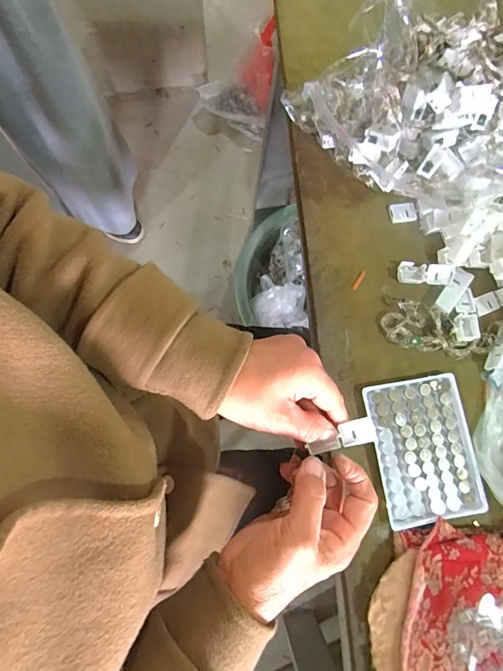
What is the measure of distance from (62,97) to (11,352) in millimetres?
564

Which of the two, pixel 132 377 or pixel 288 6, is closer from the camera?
pixel 132 377

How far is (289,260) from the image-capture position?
3.117 ft

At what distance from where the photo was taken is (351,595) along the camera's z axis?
337 mm

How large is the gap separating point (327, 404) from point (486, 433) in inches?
7.39

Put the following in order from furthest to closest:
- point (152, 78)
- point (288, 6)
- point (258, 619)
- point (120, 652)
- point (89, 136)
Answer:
point (152, 78) → point (89, 136) → point (288, 6) → point (258, 619) → point (120, 652)

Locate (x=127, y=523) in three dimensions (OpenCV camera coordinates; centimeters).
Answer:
(-6.9, 10.4, 21.5)

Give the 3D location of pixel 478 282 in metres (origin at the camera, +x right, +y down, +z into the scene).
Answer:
(0.232, -0.054, 0.396)

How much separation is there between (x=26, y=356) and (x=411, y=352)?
33.1 centimetres

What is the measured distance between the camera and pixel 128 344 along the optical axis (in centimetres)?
25.6

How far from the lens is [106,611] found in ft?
0.691

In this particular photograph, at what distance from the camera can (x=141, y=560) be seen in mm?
220

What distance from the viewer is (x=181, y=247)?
3.741 ft

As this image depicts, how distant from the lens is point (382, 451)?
1.190ft

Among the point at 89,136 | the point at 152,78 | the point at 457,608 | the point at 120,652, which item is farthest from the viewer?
the point at 152,78

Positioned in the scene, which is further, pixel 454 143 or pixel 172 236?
pixel 172 236

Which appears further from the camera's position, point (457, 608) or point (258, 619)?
point (457, 608)

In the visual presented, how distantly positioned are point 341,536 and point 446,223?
307mm

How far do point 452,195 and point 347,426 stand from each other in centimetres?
26.0

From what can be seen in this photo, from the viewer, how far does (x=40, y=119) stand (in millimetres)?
659

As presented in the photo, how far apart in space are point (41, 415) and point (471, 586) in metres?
0.373

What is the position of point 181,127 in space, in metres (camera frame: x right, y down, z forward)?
(-0.208, -0.619, 1.154)

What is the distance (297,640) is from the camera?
875mm
